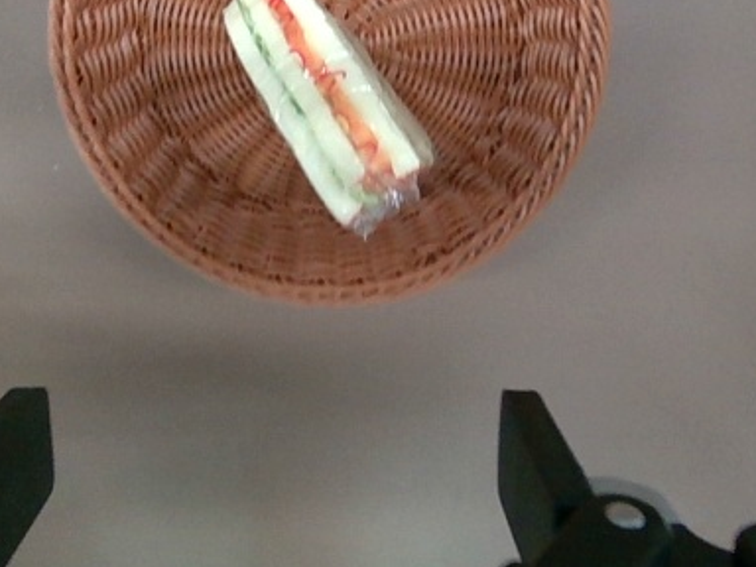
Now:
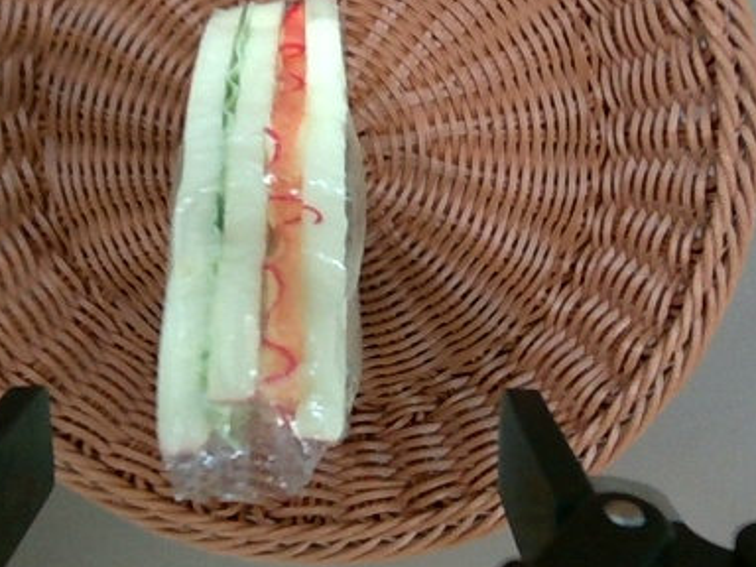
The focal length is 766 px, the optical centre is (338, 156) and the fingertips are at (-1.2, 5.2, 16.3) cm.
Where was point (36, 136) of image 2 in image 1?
[183, 145]
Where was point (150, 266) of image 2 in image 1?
[290, 170]
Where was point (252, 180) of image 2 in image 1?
[300, 79]
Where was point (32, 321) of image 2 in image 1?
[252, 239]
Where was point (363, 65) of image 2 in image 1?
out of view
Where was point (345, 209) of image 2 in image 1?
[353, 60]
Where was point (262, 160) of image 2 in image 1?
[298, 66]
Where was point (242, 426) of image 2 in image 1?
[372, 189]
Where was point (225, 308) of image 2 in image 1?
[328, 145]
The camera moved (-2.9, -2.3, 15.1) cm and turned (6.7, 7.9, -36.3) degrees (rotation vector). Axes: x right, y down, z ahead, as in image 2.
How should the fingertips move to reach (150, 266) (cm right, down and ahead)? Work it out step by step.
In image 1: (290, 170)
Lens distortion: small
Corrected for the turn = (290, 170) rotated by (-6.7, -7.9, 36.3) degrees = (162, 190)
Parallax in y = 190 - 266 = -76 px
Pixels from centre = 190 - 156 = 34 px
Depth = (focal length * move down - pixels from centre * move ahead) / parallax = (766 * (-2.3) - 34 * 15.1) / (-76) = (-1761.8 - 513.4) / (-76) = -2275.2 / (-76) = 29.9 cm
Right of the camera = (x - centre x) * depth / focal length = (150 - 338) * 29.9 / 766 = -7.3 cm
Down from the camera = (y - centre y) * depth / focal length = (266 - 156) * 29.9 / 766 = 4.3 cm
Offset = (right, down, depth) - fingertips = (-7.3, 4.3, 29.9) - (-1.2, 5.2, 16.3) = (-6.1, -0.9, 13.6) cm
If I closed now, would that point be between the fingertips? no
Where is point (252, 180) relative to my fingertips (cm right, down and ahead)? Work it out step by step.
In image 1: (300, 79)
Lens distortion: small
Corrected for the turn = (300, 79) rotated by (-6.7, -7.9, 36.3) degrees = (226, 123)
Parallax in y = 123 - 180 = -57 px
Pixels from centre = 123 - 156 = -33 px
Depth = (focal length * move down - pixels from centre * move ahead) / parallax = (766 * (-2.3) - (-33) * 15.1) / (-57) = (-1761.8 - (-498.3)) / (-57) = -1263.5 / (-57) = 22.2 cm
Right of the camera = (x - centre x) * depth / focal length = (252 - 338) * 22.2 / 766 = -2.5 cm
Down from the camera = (y - centre y) * depth / focal length = (180 - 156) * 22.2 / 766 = 0.7 cm
Offset = (right, down, depth) - fingertips = (-2.5, 0.7, 22.2) - (-1.2, 5.2, 16.3) = (-1.3, -4.5, 5.9) cm
If I closed now, would that point be between the fingertips? no
